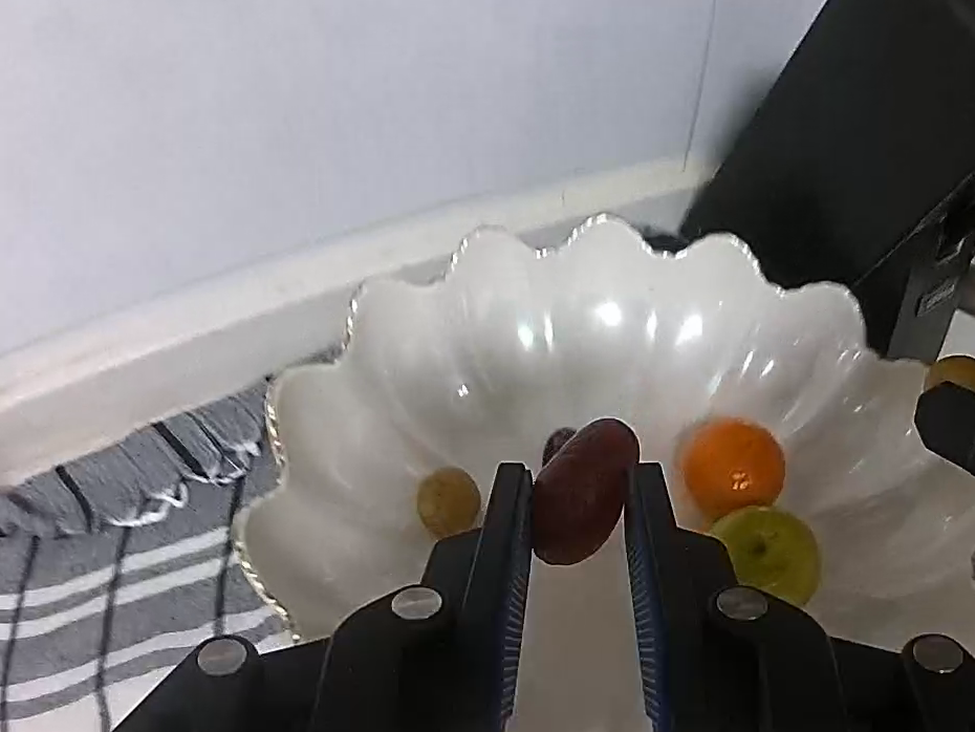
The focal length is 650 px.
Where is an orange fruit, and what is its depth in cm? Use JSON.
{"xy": [733, 464], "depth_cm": 25.6}
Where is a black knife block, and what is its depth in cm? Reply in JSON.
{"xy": [890, 113], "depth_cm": 25.2}
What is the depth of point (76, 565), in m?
0.217
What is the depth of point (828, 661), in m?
0.061
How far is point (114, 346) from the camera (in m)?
0.259
